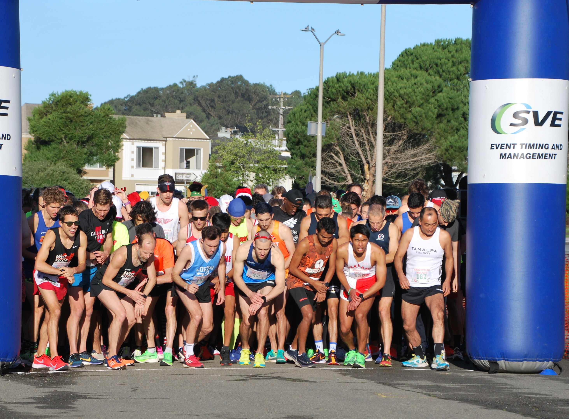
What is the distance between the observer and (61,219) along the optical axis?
1516 centimetres

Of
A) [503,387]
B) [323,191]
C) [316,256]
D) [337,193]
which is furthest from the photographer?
[337,193]

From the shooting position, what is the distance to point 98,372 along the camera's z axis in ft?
50.1

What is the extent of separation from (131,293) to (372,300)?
287 centimetres

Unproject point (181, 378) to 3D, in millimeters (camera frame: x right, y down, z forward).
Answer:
(-1060, 1746, 14672)

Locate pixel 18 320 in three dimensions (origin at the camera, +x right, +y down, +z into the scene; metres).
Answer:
(-2.79, 1.16, 14.87)

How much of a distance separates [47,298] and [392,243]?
4.31 metres

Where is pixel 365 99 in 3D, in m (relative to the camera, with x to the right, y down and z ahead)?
(4.56, -6.21, 79.94)

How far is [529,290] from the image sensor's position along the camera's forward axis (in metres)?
15.0

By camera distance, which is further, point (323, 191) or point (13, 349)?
point (323, 191)

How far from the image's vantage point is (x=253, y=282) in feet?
54.6

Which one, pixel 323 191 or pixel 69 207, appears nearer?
pixel 69 207

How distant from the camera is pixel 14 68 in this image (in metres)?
14.7

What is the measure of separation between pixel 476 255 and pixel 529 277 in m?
0.78

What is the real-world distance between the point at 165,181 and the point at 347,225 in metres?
2.78

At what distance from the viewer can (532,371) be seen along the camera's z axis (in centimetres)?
1528

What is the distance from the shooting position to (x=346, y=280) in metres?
16.6

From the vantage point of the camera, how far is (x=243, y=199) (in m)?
22.0

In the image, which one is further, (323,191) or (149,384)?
(323,191)

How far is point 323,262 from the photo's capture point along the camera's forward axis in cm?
1680

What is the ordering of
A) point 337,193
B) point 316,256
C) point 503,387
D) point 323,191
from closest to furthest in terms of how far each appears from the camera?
point 503,387, point 316,256, point 323,191, point 337,193

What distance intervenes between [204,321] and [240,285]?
1.96ft

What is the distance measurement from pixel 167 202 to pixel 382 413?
7687 mm
